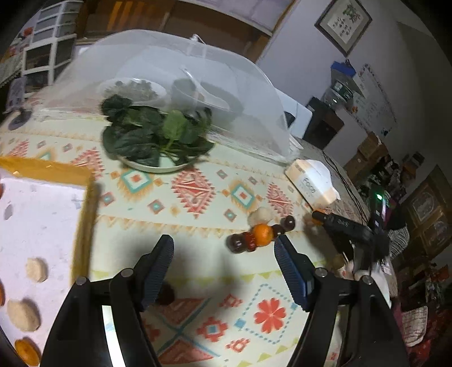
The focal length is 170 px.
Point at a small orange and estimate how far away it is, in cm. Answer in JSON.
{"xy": [262, 232], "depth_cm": 23.7}
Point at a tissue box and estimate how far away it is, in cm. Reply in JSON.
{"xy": [310, 176], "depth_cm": 37.8}
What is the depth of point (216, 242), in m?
0.23
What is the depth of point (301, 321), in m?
0.19
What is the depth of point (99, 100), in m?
0.28
